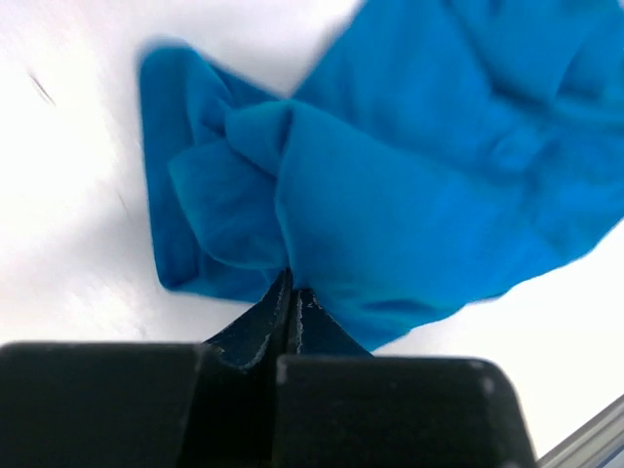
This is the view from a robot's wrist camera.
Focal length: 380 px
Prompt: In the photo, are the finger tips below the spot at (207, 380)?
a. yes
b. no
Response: b

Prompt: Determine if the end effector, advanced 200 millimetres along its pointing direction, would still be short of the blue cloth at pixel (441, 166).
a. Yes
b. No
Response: b

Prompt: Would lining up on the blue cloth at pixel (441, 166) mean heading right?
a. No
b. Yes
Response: b

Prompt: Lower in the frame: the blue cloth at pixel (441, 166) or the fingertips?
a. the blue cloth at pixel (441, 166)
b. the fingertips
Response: b

